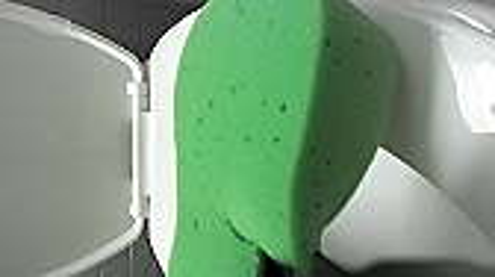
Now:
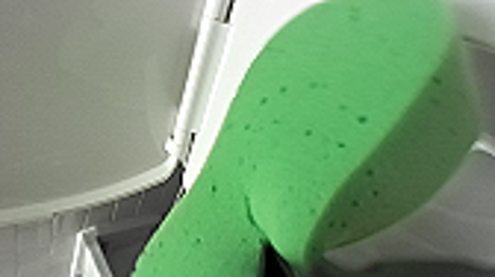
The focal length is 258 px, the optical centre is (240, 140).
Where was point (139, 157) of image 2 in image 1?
[109, 225]
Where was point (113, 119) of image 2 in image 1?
[81, 197]
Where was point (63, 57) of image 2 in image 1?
[38, 161]
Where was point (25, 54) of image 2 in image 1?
[11, 165]
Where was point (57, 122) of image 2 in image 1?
[39, 208]
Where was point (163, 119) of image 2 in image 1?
[122, 189]
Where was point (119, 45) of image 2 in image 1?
[76, 144]
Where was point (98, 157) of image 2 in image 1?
[75, 231]
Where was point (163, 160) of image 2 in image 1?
[131, 225]
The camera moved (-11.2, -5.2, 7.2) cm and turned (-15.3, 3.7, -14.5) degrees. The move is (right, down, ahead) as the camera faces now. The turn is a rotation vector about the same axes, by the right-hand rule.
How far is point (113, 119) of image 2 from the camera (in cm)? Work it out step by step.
In image 1: (81, 197)
Lens distortion: small
Without the rotation = (81, 197) rotated by (15.3, -3.7, 14.5) degrees = (57, 84)
Disparity in x = 57 - 113 = -56 px
Pixels from centre = 57 - 240 = -183 px
Depth = (focal length * move right - pixels from centre * move ahead) / disparity = (258 * (-11.2) - (-183) * 7.2) / (-56) = (-2889.6 - (-1317.6)) / (-56) = -1572 / (-56) = 28.1 cm
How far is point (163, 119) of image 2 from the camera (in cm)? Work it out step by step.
In image 1: (122, 189)
Lens distortion: small
Without the rotation = (122, 189) rotated by (15.3, -3.7, 14.5) degrees = (101, 86)
Disparity in x = 101 - 163 = -62 px
Pixels from centre = 101 - 240 = -139 px
Depth = (focal length * move right - pixels from centre * move ahead) / disparity = (258 * (-11.2) - (-139) * 7.2) / (-62) = (-2889.6 - (-1000.8)) / (-62) = -1888.8 / (-62) = 30.5 cm
